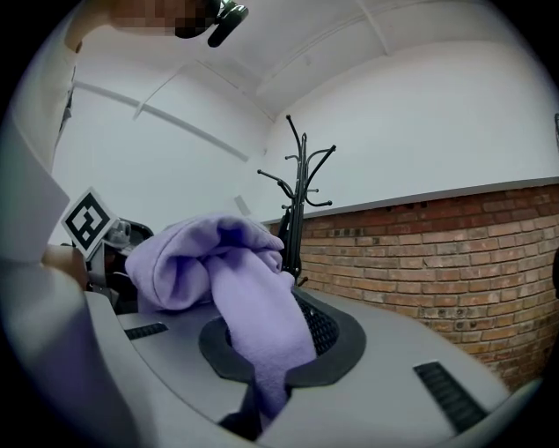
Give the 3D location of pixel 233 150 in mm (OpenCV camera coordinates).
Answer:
(-494, -785, 1279)

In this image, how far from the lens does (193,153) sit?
1034 mm

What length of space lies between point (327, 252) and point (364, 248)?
238 mm

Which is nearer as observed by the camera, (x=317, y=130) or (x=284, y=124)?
(x=317, y=130)

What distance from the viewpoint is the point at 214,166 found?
116.3cm

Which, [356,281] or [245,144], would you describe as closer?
[356,281]

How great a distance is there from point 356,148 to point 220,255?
0.887m

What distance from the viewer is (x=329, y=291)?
0.719 metres

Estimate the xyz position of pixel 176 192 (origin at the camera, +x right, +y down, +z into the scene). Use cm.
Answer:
(-85.5, -25.6, 93.4)

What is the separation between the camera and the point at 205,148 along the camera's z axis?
1.108 meters

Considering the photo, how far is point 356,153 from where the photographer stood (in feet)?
2.154

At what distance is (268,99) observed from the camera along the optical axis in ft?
4.706

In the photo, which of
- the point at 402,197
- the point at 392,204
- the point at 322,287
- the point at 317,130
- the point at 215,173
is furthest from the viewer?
the point at 215,173

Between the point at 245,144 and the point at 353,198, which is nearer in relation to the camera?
the point at 353,198

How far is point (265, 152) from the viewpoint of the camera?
1.533m

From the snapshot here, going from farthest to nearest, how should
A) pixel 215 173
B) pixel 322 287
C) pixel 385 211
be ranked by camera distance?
1. pixel 215 173
2. pixel 322 287
3. pixel 385 211

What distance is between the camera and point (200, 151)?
107.5 centimetres

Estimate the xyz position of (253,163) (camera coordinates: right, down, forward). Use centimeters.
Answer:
(-30.0, -67.9, 140.8)

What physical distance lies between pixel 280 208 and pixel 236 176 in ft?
2.123

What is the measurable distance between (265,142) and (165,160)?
1152 mm

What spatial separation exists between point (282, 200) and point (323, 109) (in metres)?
0.953

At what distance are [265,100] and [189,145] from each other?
1255mm

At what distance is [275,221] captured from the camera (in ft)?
3.674
